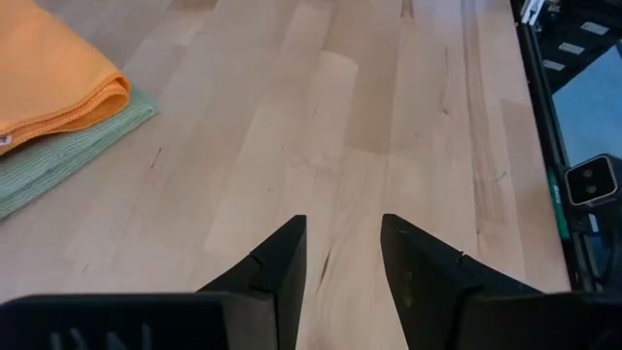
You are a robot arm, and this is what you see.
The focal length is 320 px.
For a grab at the centre of this view, which way should the robot correct to get the orange towel @ (63, 86), right or left? left
Suppose the robot wants the teal towel @ (35, 166) to leave its view as fast as possible. Should it rotate the camera left or right? right
To set a sponge in the opposite half of the image from the part of the orange towel @ (63, 86), should the robot put it in the left or right half? right
